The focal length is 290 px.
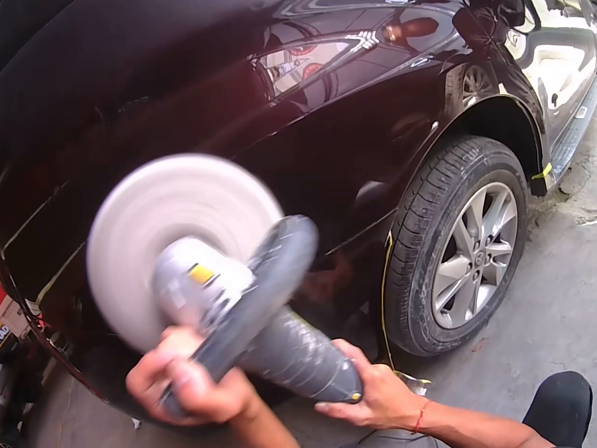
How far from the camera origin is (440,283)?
644 mm

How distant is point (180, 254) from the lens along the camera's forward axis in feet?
0.800

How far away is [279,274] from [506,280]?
3.155 ft

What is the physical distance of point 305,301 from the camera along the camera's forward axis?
0.604m

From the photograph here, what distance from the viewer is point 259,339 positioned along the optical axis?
0.241 m

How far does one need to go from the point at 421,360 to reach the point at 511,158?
0.742 metres

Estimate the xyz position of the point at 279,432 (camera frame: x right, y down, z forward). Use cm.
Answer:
(-2.4, 23.1, 26.9)

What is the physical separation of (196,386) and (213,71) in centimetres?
54.5

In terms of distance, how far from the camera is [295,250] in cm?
21.3

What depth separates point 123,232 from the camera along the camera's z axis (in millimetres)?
275

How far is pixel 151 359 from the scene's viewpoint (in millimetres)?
167

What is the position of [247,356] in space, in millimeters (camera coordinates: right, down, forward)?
(-46, 116, 238)

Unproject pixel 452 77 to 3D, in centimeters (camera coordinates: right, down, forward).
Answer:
(63.1, -64.0, 100.8)

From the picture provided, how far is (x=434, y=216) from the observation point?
0.539 meters

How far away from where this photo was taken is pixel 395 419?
0.287 m

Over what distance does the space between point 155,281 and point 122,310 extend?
3.58 inches

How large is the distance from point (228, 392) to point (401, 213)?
500 millimetres
